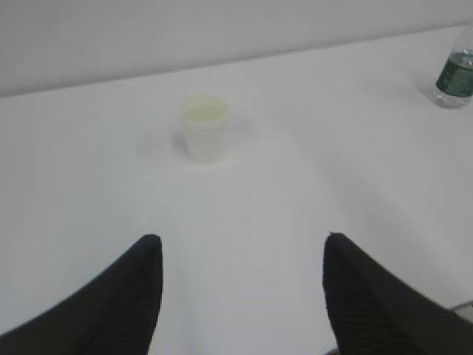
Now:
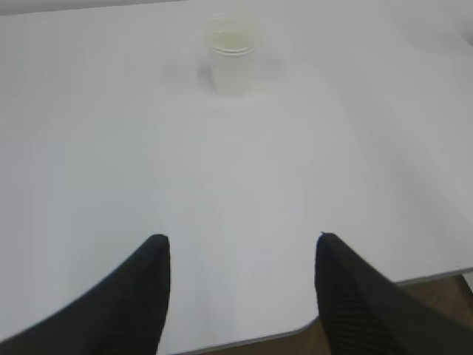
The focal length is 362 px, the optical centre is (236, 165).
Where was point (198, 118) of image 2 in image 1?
[177, 189]
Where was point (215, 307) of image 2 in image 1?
out of view
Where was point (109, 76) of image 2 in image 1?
[85, 155]
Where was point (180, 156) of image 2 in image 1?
[162, 231]
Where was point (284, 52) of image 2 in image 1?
[254, 116]
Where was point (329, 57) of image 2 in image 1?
[295, 117]
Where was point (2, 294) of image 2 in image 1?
out of view
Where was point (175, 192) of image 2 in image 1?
hidden
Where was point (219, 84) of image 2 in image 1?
[195, 154]
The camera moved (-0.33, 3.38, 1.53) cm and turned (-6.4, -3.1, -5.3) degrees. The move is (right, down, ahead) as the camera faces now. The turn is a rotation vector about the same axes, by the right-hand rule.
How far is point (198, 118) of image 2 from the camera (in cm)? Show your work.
Match in image 1: (177, 189)
Lens distortion: small
Corrected for the turn = (177, 189) rotated by (6.4, 3.1, 5.3) degrees = (197, 144)
Disparity in y = 144 - 118 = 26 px
Pixels from centre = 144 - 165 = -21 px
Depth = (focal length · move down - pixels from centre · move ahead) / disparity = (362 · 3.38 - (-21) · 1.53) / 26 = (1223.56 - (-32.13)) / 26 = 1255.69 / 26 = 48.3 cm
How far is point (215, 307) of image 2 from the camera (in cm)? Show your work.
Match in image 1: out of view, so can't triangulate
Depth by eye ≈ 33.8 cm
